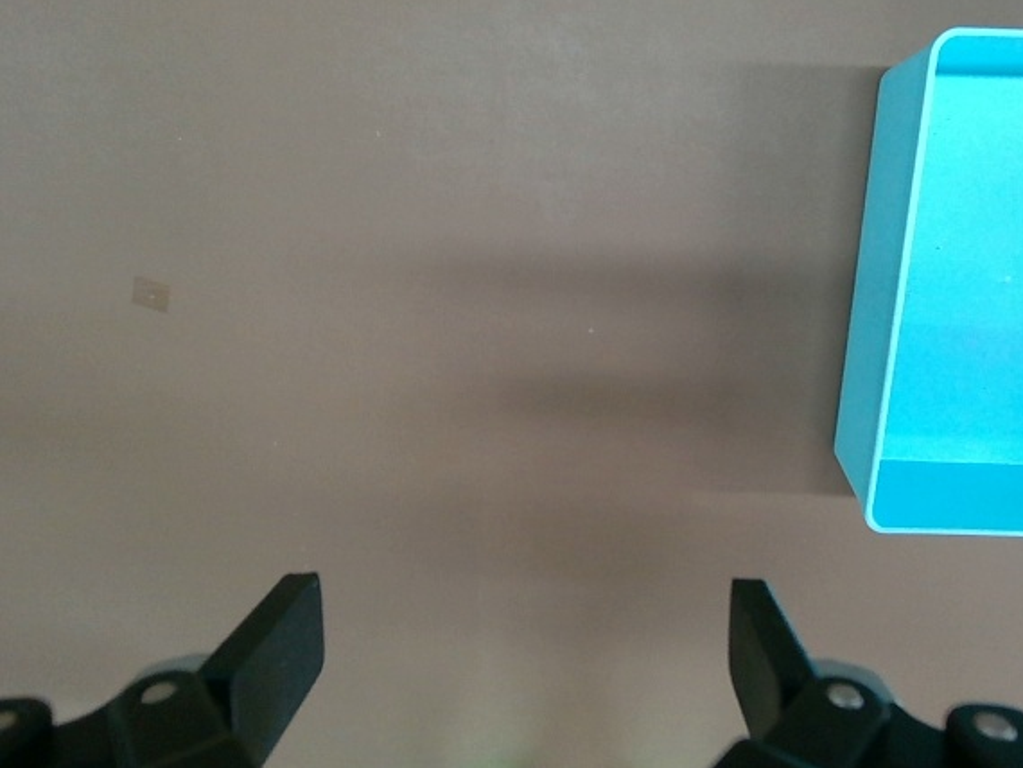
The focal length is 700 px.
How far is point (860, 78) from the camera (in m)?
0.495
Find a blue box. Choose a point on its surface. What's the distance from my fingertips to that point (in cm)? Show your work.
Where the fingertips would meet: at (532, 596), depth ≈ 16.4 cm
Blue box: at (995, 408), depth ≈ 54.9 cm
Ahead = object depth − fingertip depth = 54.9 − 16.4 = 38.5 cm
Right of the fingertips ≈ 34.2 cm
Down from the fingertips ≈ -0.8 cm
Distance = √(ahead² + right² + down²) = √(38.5² + 34.2² + (-0.8)²) = 51.5 cm
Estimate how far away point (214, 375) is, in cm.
57.0
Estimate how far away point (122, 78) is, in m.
0.514
